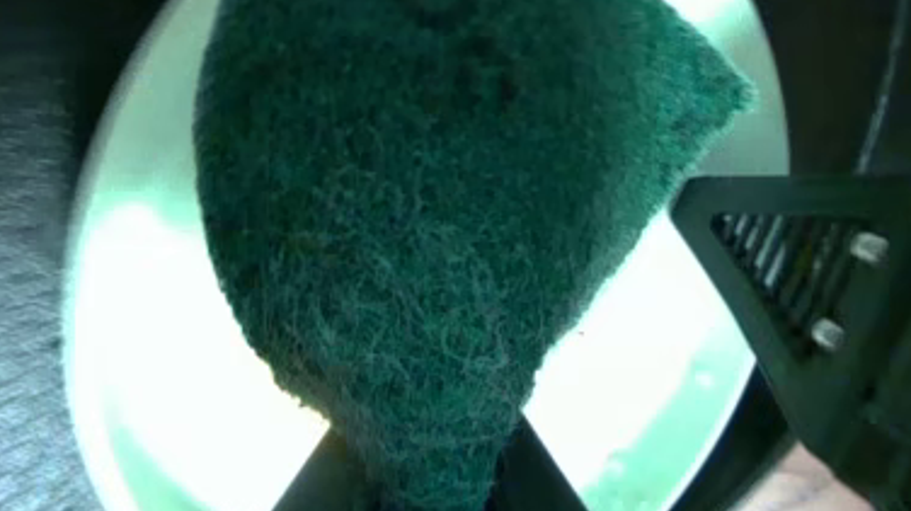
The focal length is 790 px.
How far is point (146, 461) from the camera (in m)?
0.156
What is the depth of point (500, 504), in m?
0.070
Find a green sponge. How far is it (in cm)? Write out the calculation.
Position in the image: (468, 100)
Opposite edges: (201, 83), (582, 310)
Apparent size = sqrt((582 - 201)^2 + (310 - 83)^2) = 443 px
Physical size ≈ 4.4 cm
Depth = focal length * physical size / apparent size = 790 * 4.4 / 443 = 7.8 cm
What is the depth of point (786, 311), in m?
0.179
